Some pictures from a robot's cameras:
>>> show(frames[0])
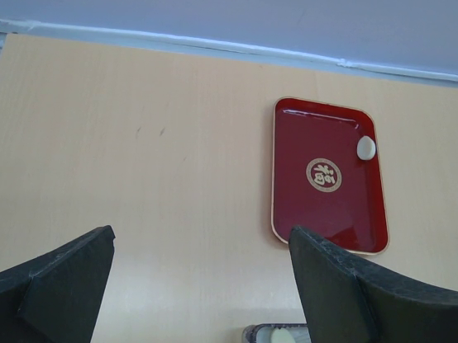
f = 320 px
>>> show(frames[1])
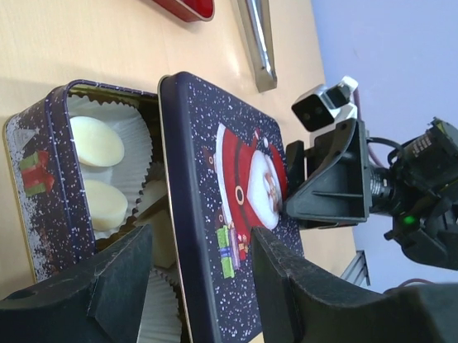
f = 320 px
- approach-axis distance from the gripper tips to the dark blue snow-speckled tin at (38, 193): 0.5 inches
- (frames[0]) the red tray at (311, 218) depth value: 17.7 inches
